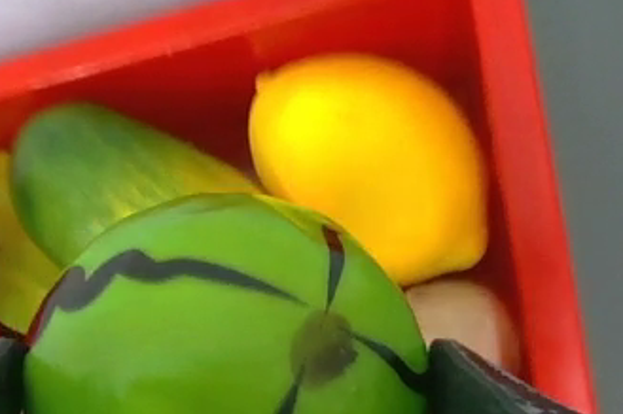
**If the red tray @ [500, 40] were slid straight up to the top edge of the photo, would it still be in the left half?**
No.

**In a left-to-right scan of the image, is the red tray @ [500, 40] met after or before the midpoint?**
After.

